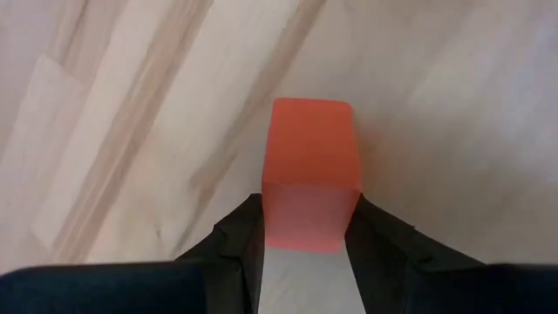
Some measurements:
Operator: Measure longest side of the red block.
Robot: 5.6 centimetres
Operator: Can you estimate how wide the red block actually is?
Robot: 2.9 centimetres
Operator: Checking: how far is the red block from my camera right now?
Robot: 8.5 centimetres
